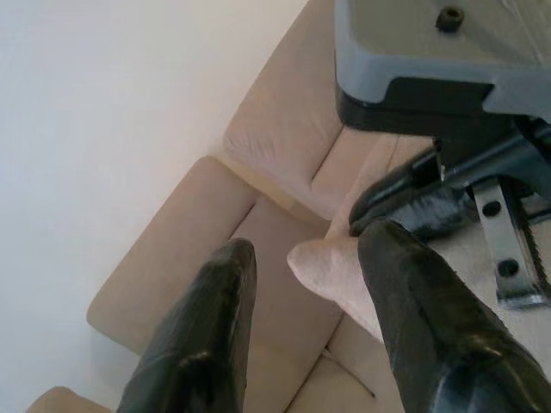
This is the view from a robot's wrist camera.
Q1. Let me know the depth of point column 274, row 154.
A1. about 74.3 centimeters

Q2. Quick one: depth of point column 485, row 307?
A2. about 6.3 centimeters

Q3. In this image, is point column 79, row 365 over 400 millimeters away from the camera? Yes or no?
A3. yes

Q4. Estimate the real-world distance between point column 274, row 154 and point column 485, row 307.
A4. about 69.5 centimeters

